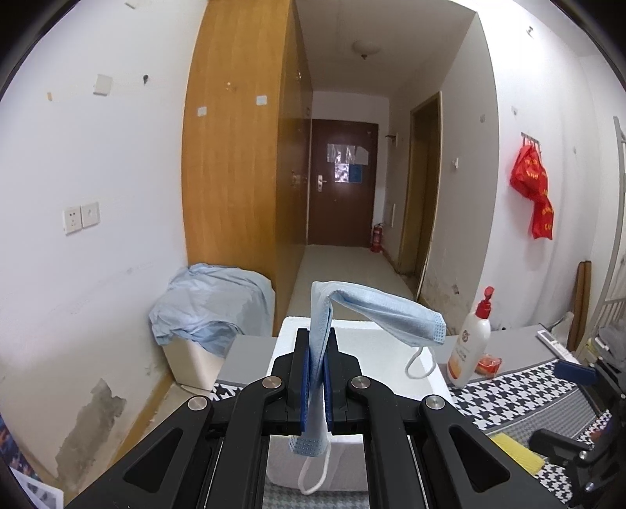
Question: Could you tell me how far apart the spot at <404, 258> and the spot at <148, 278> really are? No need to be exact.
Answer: Looks like 267 cm.

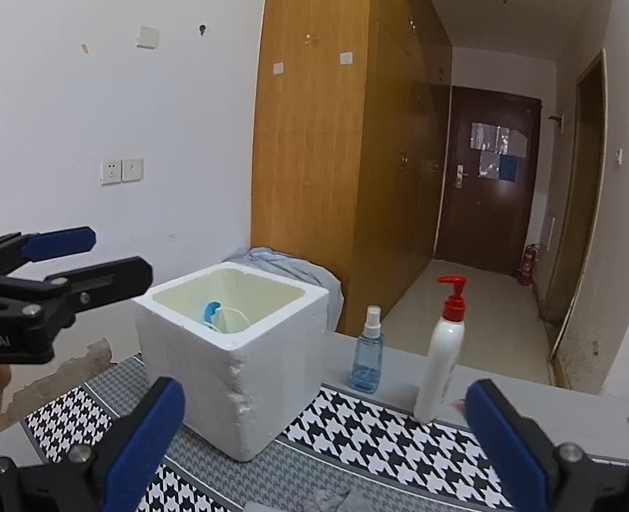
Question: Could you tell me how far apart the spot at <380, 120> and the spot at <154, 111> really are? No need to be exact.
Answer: Looks like 104 cm.

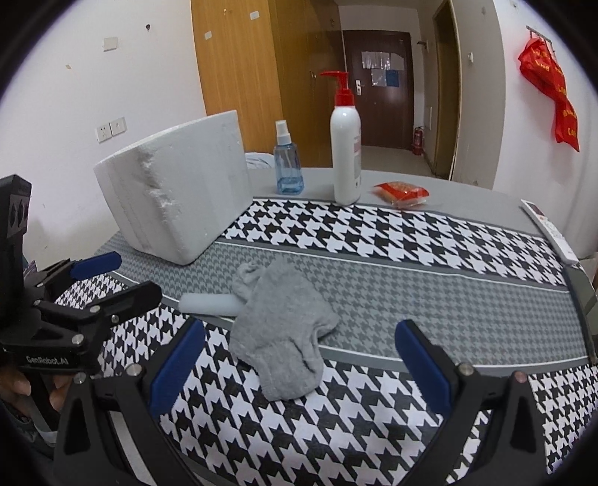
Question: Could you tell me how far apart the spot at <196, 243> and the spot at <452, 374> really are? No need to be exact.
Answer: Looks like 28 cm.

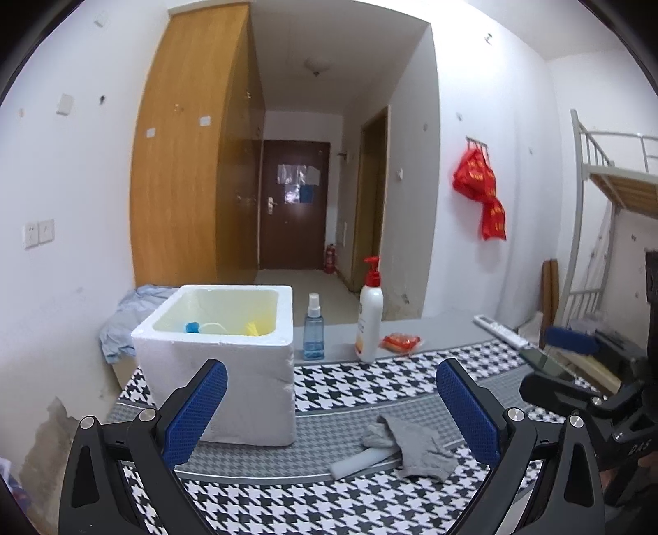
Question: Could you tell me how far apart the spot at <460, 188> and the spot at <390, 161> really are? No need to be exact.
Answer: Looks like 86 cm.

